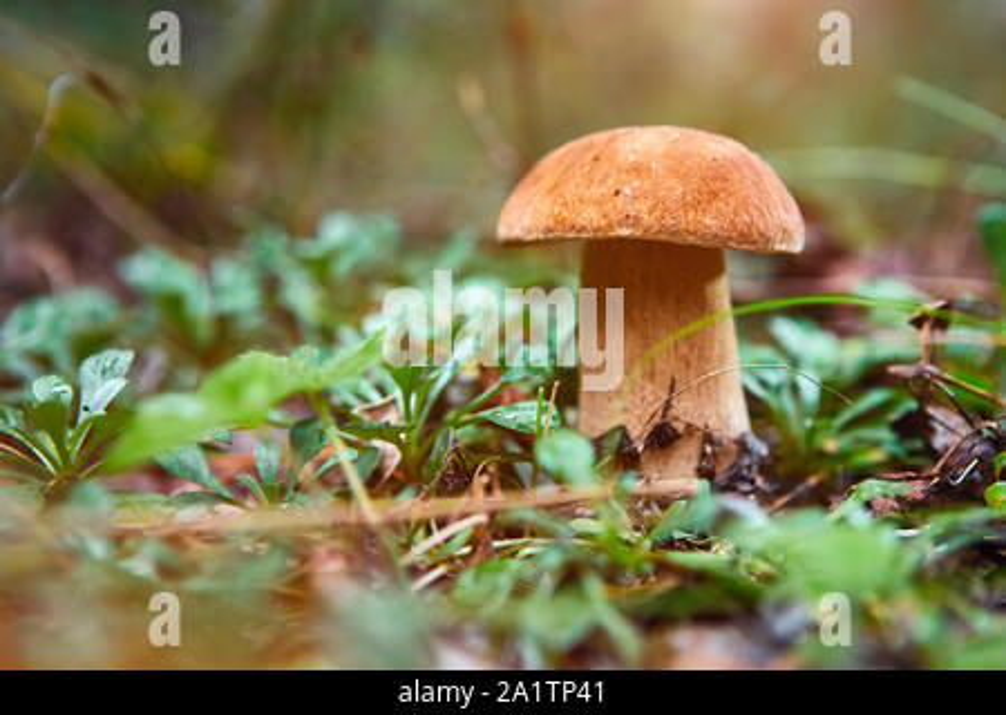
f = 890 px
The mushroom stem measures 1.7 in across.
Along its longest axis, the green leaf seen at (235, 398) measures 2.1 in.
Comparing the mushroom stem with the brown mushroom cap, the object at greater depth is the mushroom stem.
The maximum extent of the brown mushroom cap is roughly 2.8 in.
The maximum extent of the mushroom stem is roughly 2.7 in.
